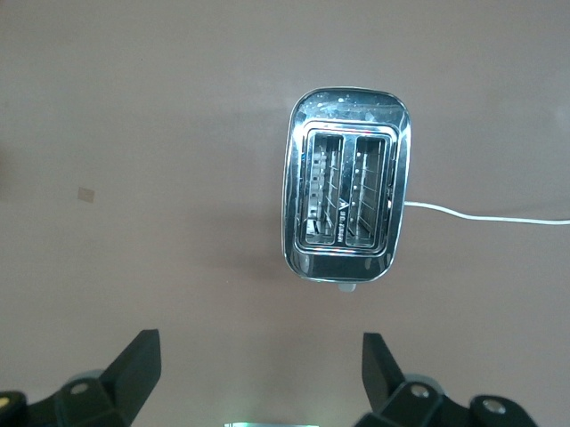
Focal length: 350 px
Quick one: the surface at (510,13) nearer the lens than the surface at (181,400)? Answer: Yes
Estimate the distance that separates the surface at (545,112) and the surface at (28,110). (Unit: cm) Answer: 90.3
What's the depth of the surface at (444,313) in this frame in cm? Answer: 65.9
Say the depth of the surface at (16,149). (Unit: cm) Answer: 61.1
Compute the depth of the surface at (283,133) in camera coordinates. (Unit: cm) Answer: 60.4
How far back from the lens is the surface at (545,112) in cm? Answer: 59.0
